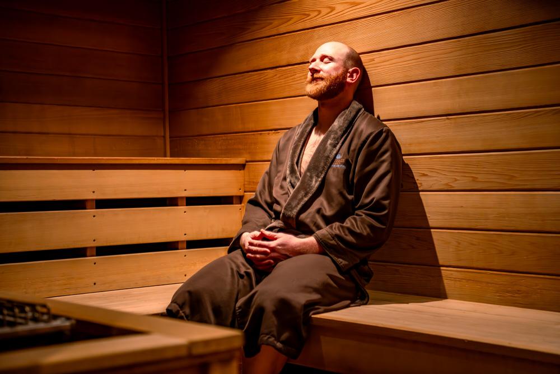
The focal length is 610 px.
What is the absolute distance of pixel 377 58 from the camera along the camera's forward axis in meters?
2.95

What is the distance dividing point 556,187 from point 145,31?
2.65 metres

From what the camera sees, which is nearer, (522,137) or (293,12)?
(522,137)

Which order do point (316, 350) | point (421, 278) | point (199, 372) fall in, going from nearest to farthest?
point (199, 372) < point (316, 350) < point (421, 278)

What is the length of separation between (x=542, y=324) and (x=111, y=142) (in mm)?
2648

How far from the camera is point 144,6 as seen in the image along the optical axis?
3.91 meters

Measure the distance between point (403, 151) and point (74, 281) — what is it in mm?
1706

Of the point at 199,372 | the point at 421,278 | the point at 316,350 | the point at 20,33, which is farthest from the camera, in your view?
the point at 20,33

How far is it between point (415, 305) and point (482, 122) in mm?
831

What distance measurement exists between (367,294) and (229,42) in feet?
5.88

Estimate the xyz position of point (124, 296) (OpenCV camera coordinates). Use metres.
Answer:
(-0.75, 0.52, 2.94)

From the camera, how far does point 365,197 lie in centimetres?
255

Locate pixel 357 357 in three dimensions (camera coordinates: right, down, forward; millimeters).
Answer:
(288, 636, 2291)

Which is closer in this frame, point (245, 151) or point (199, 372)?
point (199, 372)

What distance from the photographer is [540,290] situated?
8.20ft

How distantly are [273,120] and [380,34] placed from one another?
2.60ft

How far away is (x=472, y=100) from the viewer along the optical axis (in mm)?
2652

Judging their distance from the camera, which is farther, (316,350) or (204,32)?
(204,32)

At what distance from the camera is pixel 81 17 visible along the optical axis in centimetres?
367

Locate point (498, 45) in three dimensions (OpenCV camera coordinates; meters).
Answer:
(0.92, -0.60, 2.59)

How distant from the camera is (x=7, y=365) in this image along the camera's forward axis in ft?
2.59

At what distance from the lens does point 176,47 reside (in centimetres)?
391

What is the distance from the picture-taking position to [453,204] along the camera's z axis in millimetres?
2717
